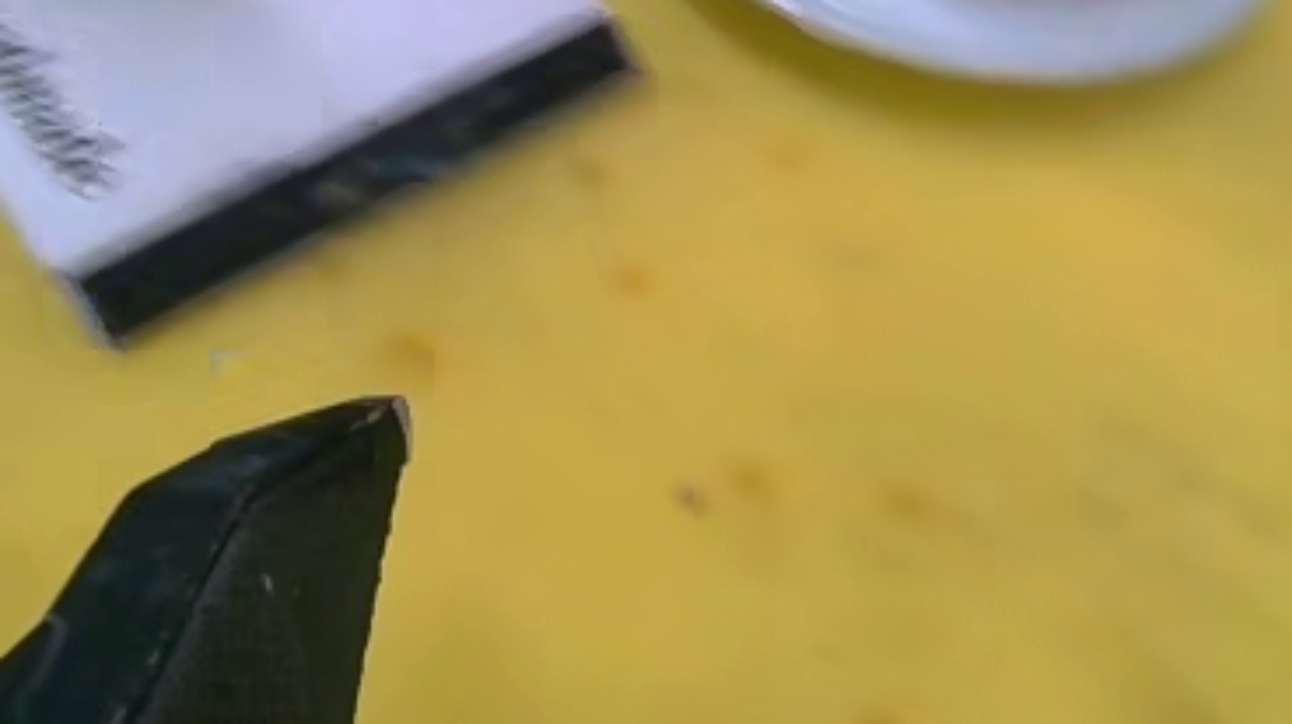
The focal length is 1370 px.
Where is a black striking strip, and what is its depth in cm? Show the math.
Pixel: (414, 152)
Endpoints: (93, 312), (620, 43)
Span in the image = √((620 − 93)² + (312 − 43)²) = 592 px
Physical span ≈ 8.2 cm
Depth = focal length × physical span / span in the image = 1370 × 8.2 / 592 = 19.0 cm
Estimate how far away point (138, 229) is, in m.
0.169
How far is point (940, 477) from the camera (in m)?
0.172
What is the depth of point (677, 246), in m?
0.186
